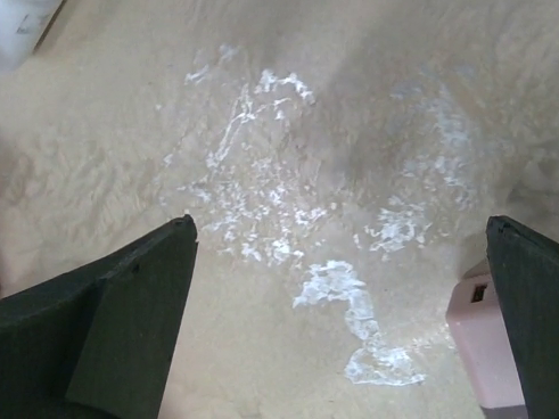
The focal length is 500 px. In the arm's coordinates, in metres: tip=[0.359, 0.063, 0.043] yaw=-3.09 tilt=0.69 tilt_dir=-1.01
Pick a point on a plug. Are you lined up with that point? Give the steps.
Plug: at (481, 338)
Spot straight below the gripper: (372, 211)
Offset right in the picture ≈ 0.042 m
Offset up in the picture ≈ -0.028 m
Picture right, in the arm's axes = (cos(yaw), sin(yaw)) = (cos(-3.09), sin(-3.09)) = (-0.999, -0.052)
Picture up, in the arm's axes = (-sin(yaw), cos(yaw)) = (0.052, -0.999)
Move = offset right × picture right + offset up × picture up = 0.042 × (-0.999, -0.052) + (-0.028) × (0.052, -0.999) = (-0.043, 0.026) m
Target = tip + move = (0.359, 0.063) + (-0.043, 0.026) = (0.316, 0.089) m
Distance to move = √((-0.043)² + 0.026²) = 0.050 m
Lined up (within 0.02 m)? 0.050 ≥ 0.02, so no
